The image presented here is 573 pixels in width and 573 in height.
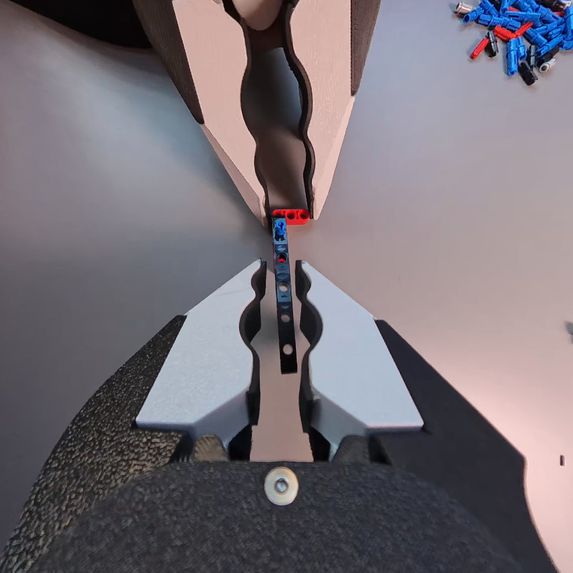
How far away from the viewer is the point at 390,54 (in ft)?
0.645

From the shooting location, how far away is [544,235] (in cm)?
18.9

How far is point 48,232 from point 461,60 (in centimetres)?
29.5

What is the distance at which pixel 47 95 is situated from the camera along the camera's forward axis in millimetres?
176

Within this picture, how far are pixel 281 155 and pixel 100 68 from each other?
0.129 m

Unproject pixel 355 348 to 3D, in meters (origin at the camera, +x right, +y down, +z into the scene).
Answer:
(0.020, 0.019, 0.083)

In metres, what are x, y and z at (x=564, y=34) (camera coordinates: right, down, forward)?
(0.198, -0.179, 0.205)

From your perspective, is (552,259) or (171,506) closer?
(171,506)

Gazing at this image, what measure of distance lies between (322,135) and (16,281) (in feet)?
0.627

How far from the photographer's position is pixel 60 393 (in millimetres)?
157

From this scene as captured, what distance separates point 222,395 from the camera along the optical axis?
0.069m

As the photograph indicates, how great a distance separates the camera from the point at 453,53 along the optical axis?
0.200m

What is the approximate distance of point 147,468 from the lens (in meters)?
0.054

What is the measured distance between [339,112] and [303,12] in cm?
3.8

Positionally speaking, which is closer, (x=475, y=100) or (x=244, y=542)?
(x=244, y=542)

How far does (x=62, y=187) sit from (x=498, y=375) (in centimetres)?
29.3

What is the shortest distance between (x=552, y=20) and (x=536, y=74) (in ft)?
0.128

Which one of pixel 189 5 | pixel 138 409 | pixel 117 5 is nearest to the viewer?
pixel 138 409

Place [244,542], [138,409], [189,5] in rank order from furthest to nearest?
[189,5], [138,409], [244,542]

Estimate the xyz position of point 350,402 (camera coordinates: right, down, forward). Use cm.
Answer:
(1.6, 2.8, 6.8)

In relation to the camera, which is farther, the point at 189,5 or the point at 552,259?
the point at 552,259

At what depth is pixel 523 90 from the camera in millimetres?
200

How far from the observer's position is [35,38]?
0.180 metres
